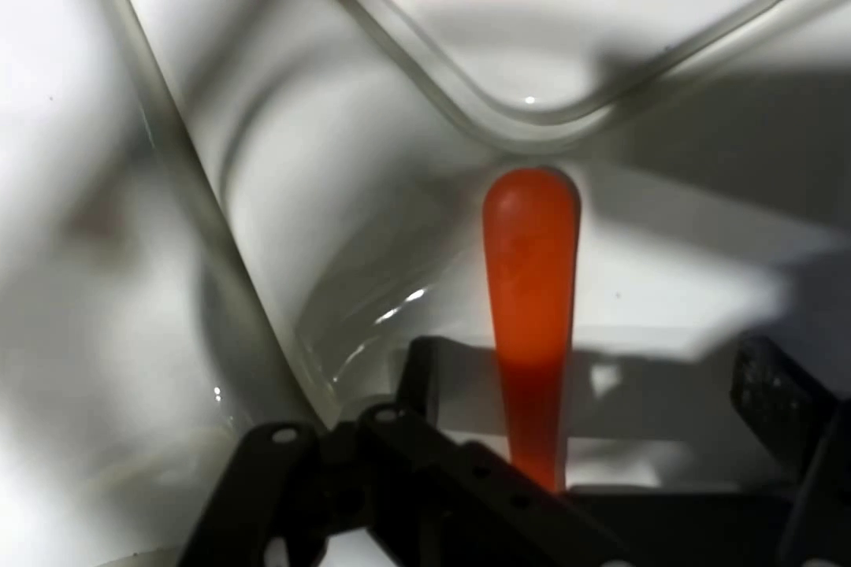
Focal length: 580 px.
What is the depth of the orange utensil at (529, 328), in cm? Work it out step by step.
Actual size: about 2.2 cm
Endpoints: (493, 327), (572, 331)
Size in pixels = sqrt((572 - 493)^2 + (331 - 327)^2) = 79 px
Depth = focal length * actual size / size in pixels = 580 * 2.2 / 79 = 16.2 cm
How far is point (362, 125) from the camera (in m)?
0.158
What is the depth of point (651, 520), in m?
0.089
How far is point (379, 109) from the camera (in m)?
0.157
